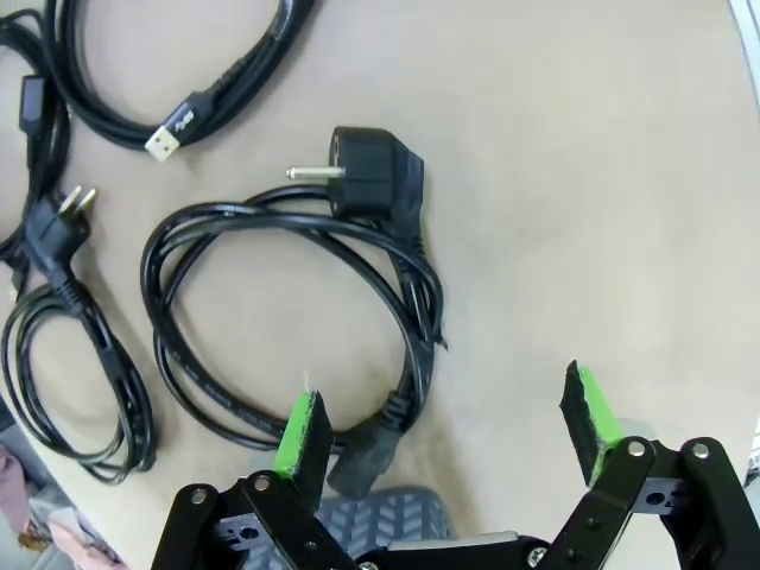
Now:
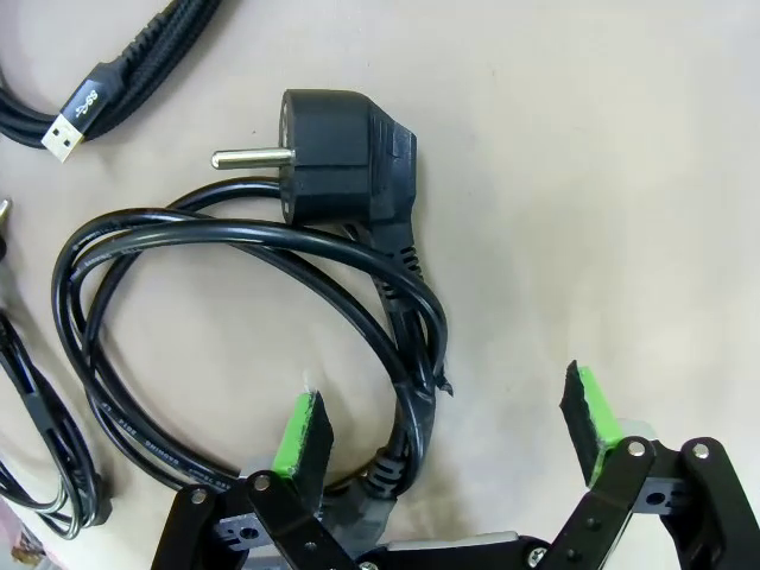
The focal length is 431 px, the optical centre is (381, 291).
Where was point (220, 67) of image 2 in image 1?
[285, 101]
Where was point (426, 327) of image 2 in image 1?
[428, 294]
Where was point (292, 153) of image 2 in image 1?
[343, 171]
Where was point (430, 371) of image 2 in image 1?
[430, 329]
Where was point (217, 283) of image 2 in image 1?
[276, 260]
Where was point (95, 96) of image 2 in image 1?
[192, 116]
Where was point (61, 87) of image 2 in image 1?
[151, 103]
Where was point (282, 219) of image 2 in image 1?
[330, 213]
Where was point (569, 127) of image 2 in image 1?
[537, 152]
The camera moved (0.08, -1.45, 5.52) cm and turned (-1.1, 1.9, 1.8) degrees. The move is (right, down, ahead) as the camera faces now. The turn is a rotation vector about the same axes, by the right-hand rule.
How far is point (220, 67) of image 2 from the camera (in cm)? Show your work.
Same point in image 1: (285, 101)
Lens distortion: too large to triangulate
Estimated depth ~ 12.2 cm
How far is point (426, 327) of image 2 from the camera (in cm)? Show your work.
Same point in image 1: (428, 294)
Lens distortion: small
With the camera's turn undone = (428, 294) rotated by (1.1, -1.9, -1.8) degrees = (414, 284)
Shift in y = 284 - 327 = -43 px
Pixels from centre = 284 - 291 = -7 px
Depth = (focal length * move down - pixels from centre * move ahead) / shift = (431 * (-1.45) - (-7) * 5.52) / (-43) = (-624.95 - (-38.64)) / (-43) = -586.31 / (-43) = 13.6 cm
